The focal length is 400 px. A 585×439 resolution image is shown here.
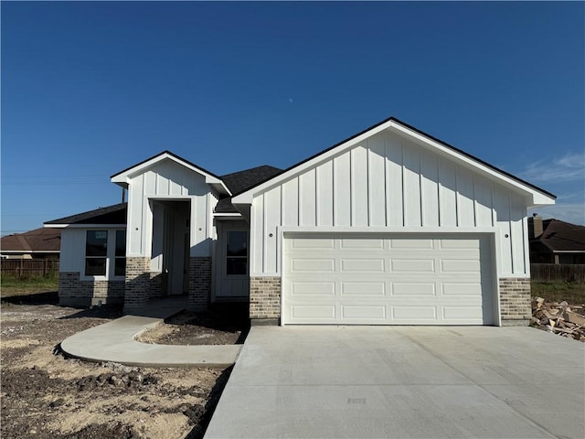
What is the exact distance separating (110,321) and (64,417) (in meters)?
7.03

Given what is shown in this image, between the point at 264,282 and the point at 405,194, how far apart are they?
155 inches

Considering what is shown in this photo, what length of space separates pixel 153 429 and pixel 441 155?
8.17m

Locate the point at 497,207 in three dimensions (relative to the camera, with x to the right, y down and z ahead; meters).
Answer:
(4.86, -0.29, 9.41)

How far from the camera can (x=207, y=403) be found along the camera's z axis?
4883 millimetres

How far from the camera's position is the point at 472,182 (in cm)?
944

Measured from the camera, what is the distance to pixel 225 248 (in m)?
14.0

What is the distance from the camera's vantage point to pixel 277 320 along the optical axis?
364 inches

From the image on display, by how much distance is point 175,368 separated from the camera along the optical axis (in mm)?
6324

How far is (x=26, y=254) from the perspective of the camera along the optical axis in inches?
1374

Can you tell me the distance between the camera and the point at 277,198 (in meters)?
9.48

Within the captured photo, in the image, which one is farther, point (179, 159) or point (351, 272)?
point (179, 159)

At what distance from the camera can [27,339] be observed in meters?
9.01

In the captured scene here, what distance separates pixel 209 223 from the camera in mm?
12938

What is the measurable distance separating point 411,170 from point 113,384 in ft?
24.7

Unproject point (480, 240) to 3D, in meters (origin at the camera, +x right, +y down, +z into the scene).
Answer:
(4.46, 0.49, 9.45)

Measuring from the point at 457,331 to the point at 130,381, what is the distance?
668 cm

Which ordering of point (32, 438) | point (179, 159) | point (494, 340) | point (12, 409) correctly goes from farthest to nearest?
point (179, 159) > point (494, 340) > point (12, 409) > point (32, 438)

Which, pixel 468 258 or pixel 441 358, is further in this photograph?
pixel 468 258

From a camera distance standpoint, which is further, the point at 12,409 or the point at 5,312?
the point at 5,312

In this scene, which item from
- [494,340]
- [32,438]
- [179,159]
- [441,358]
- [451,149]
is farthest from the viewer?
[179,159]

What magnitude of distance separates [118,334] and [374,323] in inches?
226

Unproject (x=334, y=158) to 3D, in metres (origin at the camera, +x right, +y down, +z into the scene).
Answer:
(1.00, -1.46, 9.55)
